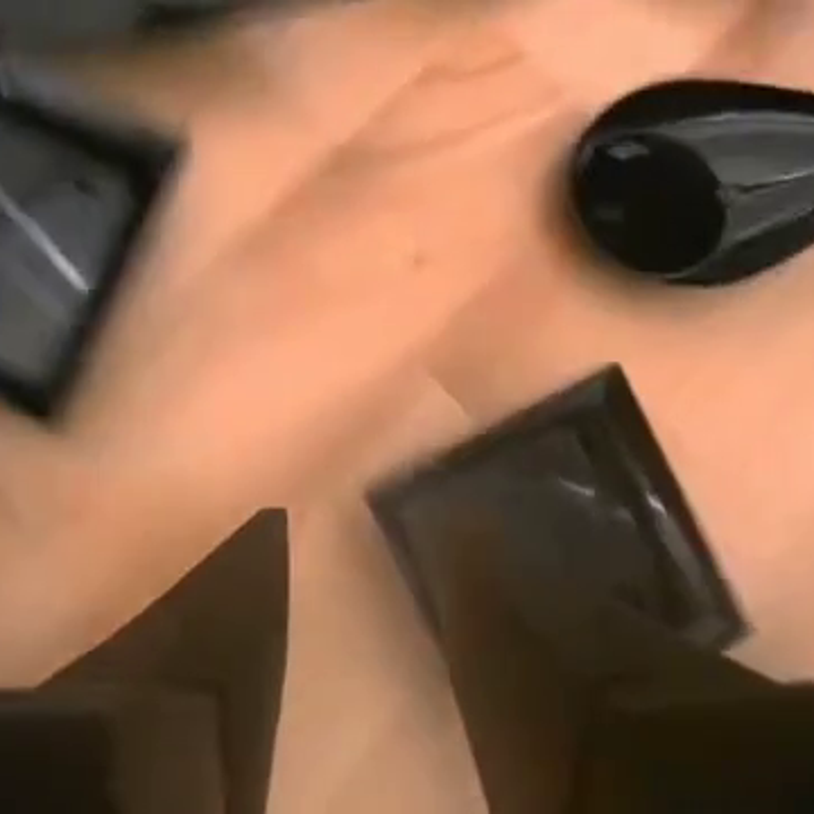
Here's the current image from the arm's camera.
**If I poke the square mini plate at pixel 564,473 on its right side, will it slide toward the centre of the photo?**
yes

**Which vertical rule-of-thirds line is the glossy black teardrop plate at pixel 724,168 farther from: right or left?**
left

